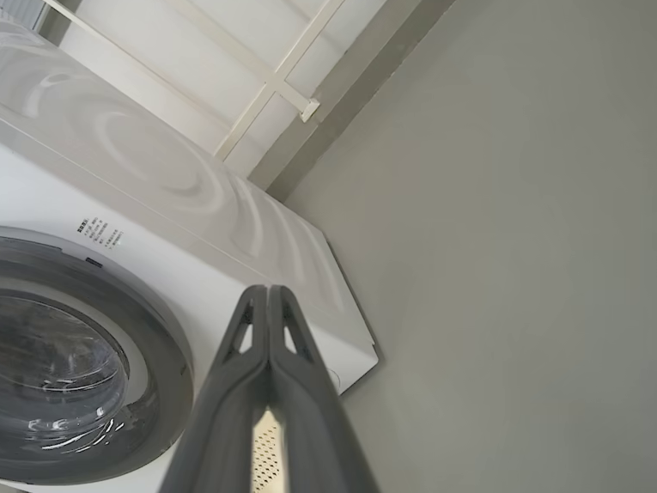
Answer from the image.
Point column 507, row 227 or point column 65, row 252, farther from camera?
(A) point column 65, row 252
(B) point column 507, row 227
B

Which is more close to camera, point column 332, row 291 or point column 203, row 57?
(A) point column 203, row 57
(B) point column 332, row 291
B

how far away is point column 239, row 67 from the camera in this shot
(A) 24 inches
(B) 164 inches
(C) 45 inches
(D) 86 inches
C

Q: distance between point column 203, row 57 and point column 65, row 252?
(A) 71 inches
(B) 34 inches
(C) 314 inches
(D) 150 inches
B

